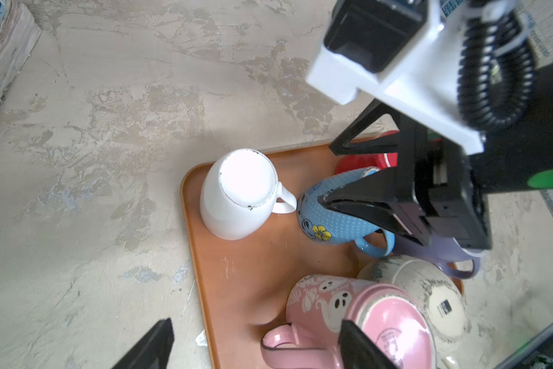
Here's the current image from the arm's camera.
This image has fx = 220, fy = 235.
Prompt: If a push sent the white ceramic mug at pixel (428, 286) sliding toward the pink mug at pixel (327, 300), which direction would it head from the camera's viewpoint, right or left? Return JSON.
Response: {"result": "left"}

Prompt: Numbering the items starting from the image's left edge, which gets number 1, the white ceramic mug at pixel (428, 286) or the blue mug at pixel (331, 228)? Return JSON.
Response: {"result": "the blue mug"}

